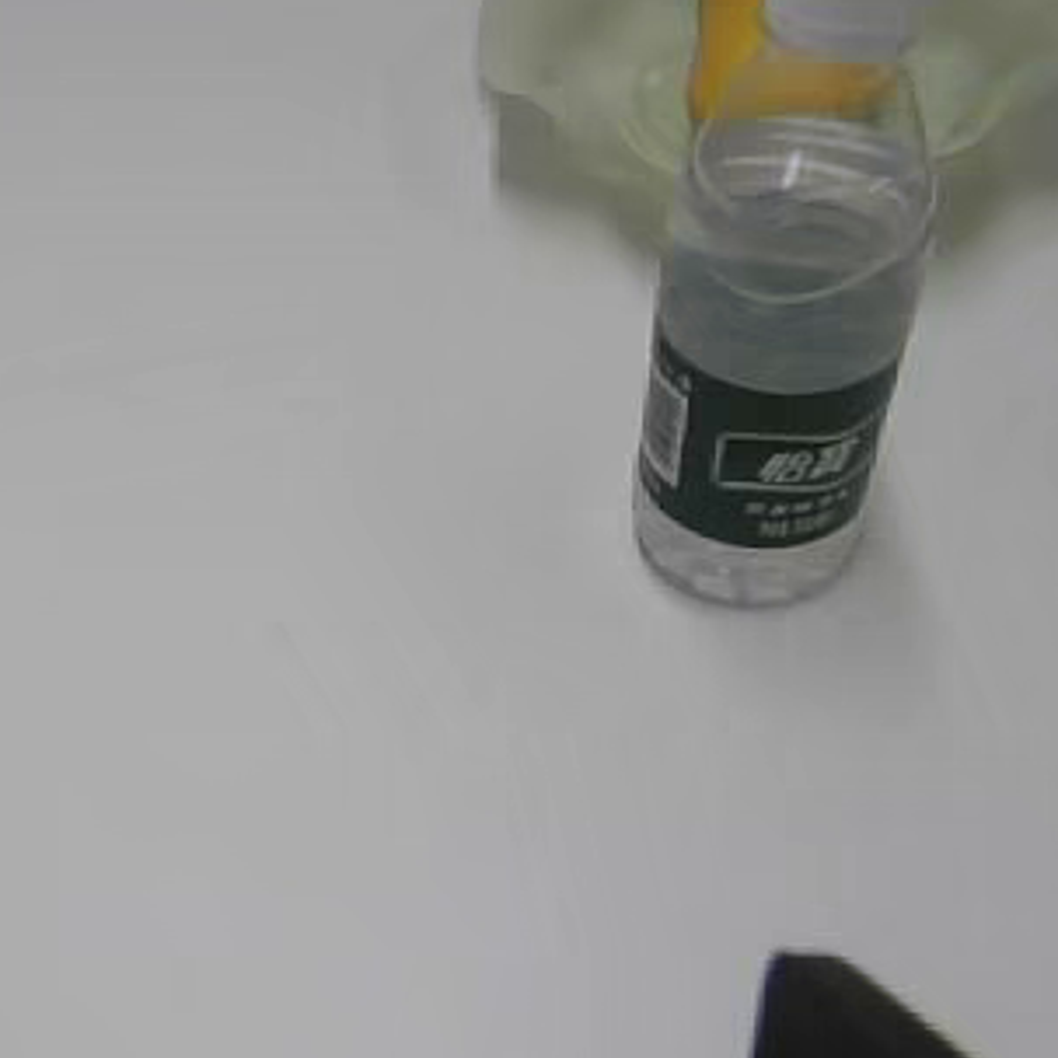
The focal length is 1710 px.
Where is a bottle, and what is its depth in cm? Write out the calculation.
Location: (808, 186)
Endpoints: (668, 229), (919, 272)
Apparent span = sqrt((919 - 668)^2 + (272 - 229)^2) = 255 px
Actual span ≈ 5.4 cm
Distance = focal length * actual span / apparent span = 1710 * 5.4 / 255 = 36.2 cm
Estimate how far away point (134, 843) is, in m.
0.410
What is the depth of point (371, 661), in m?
0.441
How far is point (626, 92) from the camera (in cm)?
59.9
